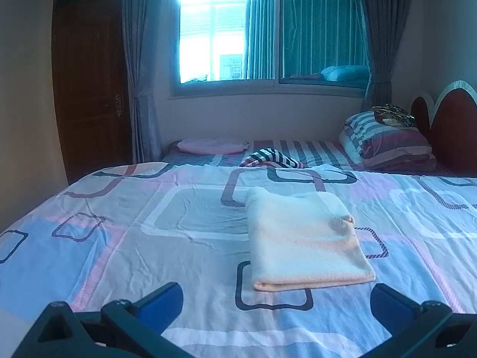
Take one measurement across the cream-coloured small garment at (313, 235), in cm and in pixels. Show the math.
True size ≈ 18.2 cm
Endpoints: (248, 240), (355, 232)
Apparent size = sqrt((355 - 248)^2 + (240 - 232)^2) = 107 px
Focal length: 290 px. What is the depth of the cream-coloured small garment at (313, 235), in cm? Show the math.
Distance = focal length * true size / apparent size = 290 * 18.2 / 107 = 49.3 cm
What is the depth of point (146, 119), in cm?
205.9
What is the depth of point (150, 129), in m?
2.10
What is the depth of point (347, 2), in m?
1.94
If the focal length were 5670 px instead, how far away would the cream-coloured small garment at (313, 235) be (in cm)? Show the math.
Distance = focal length * true size / apparent size = 5670 * 18.2 / 107 = 964.4 cm
